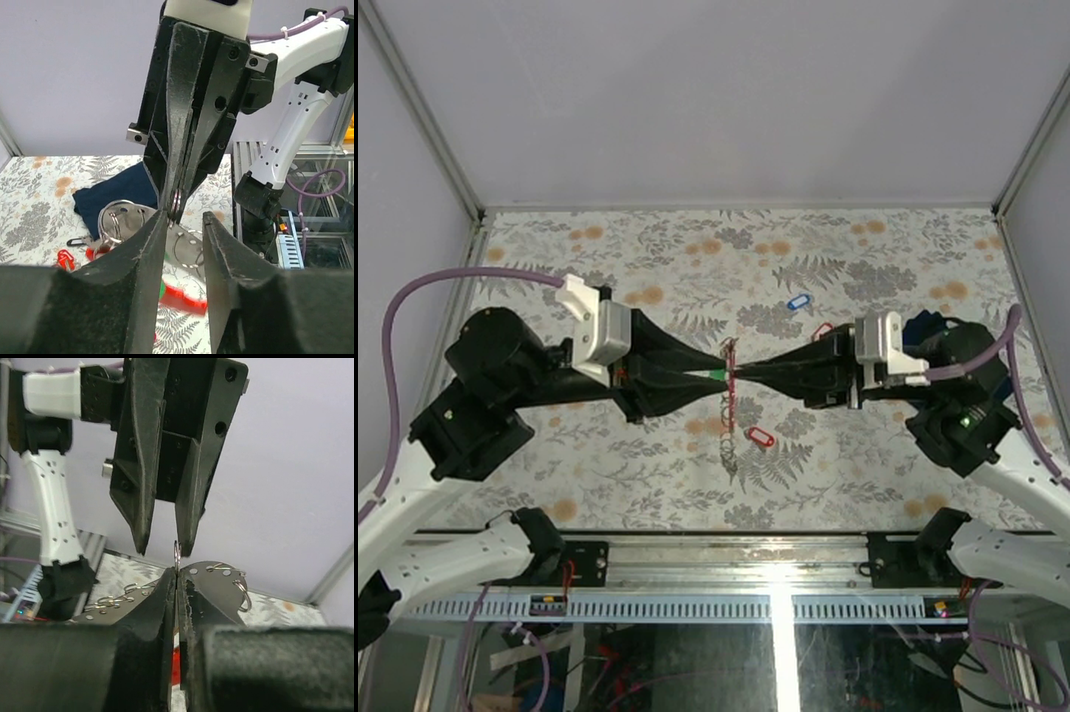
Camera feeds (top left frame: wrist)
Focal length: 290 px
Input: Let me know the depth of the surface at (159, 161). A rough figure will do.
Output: 21 cm.
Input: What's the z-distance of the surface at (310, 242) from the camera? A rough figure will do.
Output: 61 cm.
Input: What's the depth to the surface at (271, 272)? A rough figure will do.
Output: 7 cm.
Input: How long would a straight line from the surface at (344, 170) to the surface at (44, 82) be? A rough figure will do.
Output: 86 cm.
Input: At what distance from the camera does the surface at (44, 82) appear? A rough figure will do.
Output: 81 cm.
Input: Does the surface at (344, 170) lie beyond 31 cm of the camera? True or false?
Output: True.
